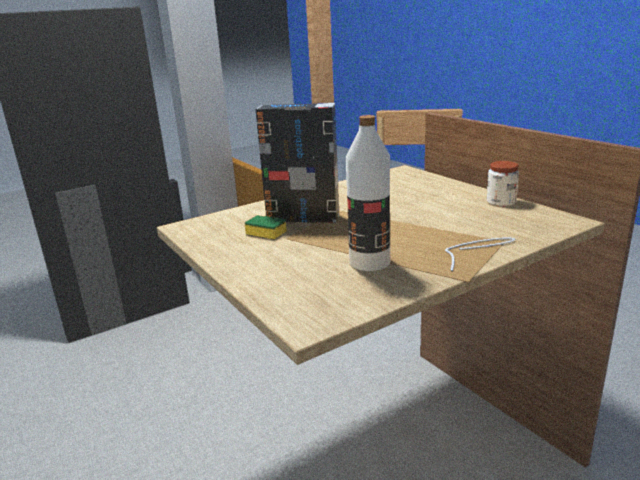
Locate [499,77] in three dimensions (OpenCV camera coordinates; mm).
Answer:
(1288, -1166, 3905)

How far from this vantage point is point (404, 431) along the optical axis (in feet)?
6.101

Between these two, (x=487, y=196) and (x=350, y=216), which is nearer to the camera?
(x=350, y=216)

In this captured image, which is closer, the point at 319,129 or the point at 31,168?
the point at 319,129

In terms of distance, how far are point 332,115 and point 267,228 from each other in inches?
12.27

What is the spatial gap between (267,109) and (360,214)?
0.399 m

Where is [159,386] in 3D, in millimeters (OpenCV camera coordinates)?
(-636, 581, 2156)

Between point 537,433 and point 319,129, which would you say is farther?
point 537,433

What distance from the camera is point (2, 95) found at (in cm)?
204.7

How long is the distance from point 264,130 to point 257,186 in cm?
123.6

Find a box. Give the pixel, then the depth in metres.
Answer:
[299,161], 1.346 metres

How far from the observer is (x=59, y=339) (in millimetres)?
2514

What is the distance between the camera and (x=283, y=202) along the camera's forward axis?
54.96 inches

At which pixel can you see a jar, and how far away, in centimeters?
(503, 183), 141.4 centimeters

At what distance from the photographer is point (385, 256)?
1134 mm

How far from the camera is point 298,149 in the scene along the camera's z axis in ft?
4.376

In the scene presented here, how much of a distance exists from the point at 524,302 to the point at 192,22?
1800 millimetres

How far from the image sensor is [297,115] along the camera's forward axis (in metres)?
1.301

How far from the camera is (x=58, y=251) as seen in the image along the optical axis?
232.9 centimetres
